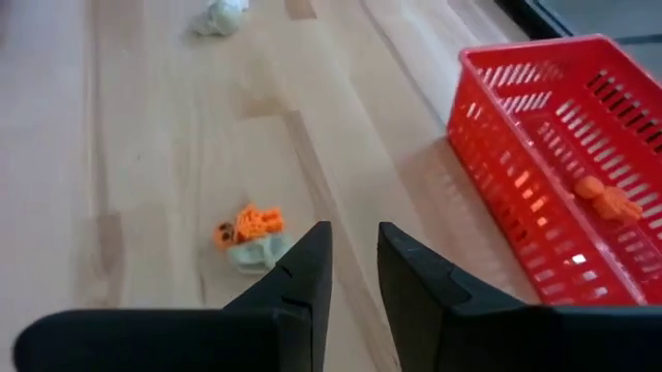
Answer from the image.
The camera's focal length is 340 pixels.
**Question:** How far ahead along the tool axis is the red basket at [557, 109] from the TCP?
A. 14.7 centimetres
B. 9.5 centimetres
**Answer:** A

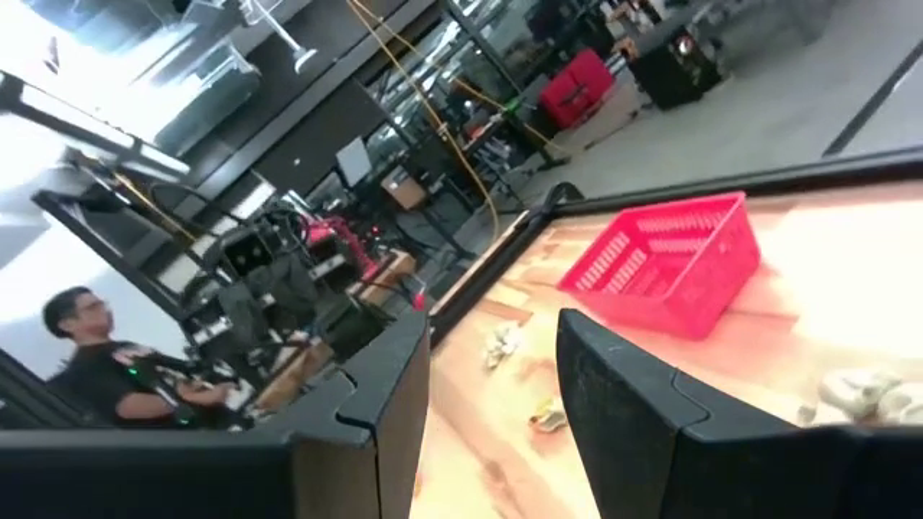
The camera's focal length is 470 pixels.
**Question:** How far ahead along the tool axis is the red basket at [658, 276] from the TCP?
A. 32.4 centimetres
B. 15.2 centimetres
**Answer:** A

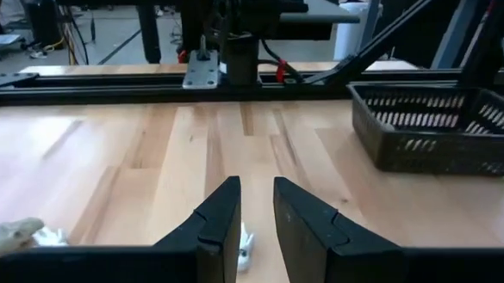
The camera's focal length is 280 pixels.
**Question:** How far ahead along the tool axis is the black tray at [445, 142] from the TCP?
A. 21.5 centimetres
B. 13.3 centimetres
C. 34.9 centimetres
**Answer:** B

